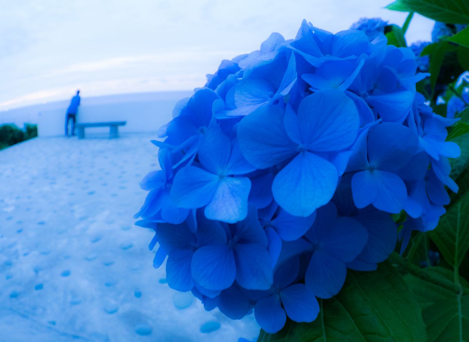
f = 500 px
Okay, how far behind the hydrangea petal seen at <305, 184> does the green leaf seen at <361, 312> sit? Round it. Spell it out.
Four centimetres

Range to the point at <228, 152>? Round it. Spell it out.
Twenty-four centimetres

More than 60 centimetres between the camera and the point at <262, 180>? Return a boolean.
False

